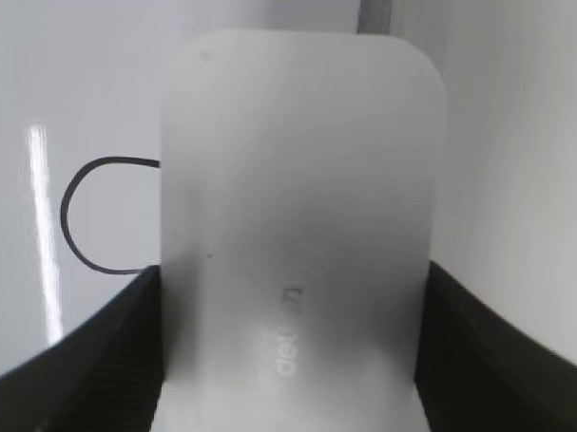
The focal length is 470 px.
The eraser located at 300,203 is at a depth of 10.1 centimetres.
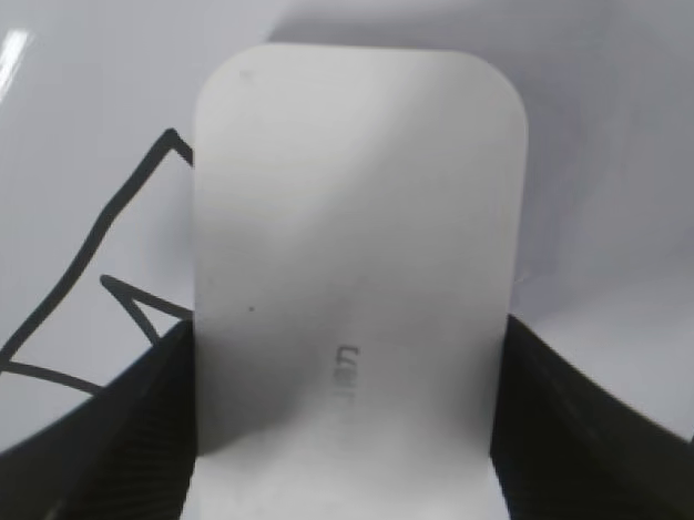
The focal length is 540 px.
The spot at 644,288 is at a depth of 14.2 centimetres.
